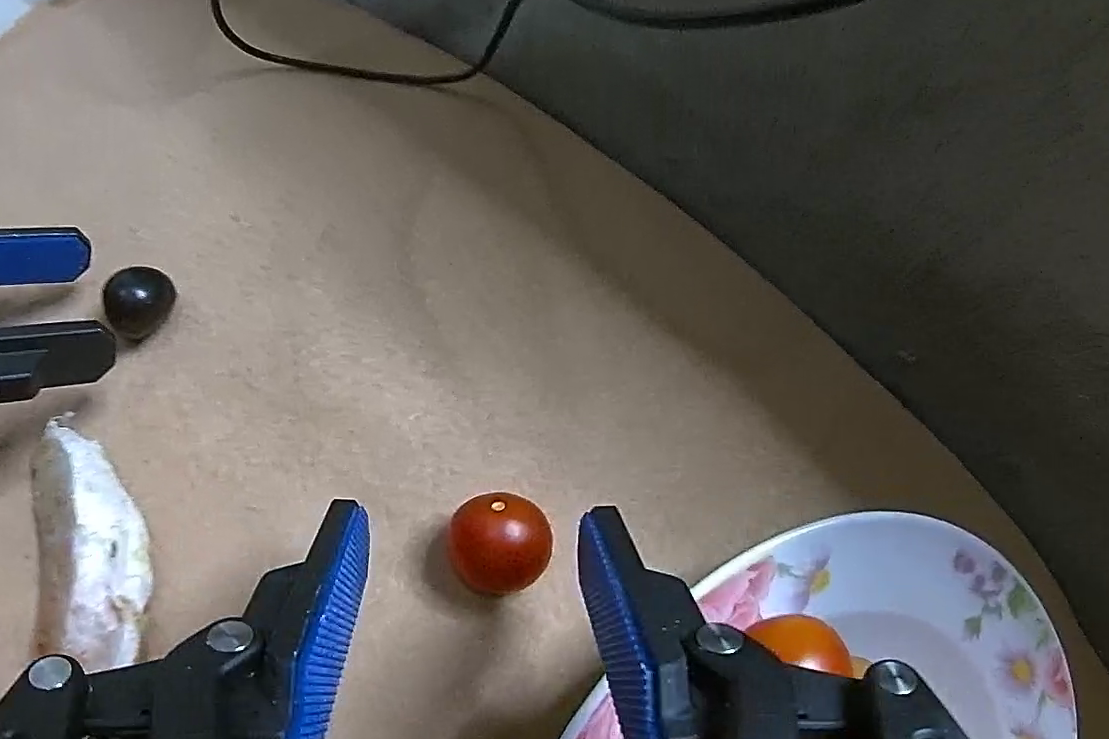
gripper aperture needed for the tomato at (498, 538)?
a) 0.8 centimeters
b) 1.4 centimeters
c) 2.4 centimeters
c
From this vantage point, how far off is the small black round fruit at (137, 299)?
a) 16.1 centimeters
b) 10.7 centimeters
a
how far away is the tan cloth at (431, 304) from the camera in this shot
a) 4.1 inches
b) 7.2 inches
b
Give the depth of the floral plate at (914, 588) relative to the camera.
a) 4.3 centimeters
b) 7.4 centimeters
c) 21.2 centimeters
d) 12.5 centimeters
d
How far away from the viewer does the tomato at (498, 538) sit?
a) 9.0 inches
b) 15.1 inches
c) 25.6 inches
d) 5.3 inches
d
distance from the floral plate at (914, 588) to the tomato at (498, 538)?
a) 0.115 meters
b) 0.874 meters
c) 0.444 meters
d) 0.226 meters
a
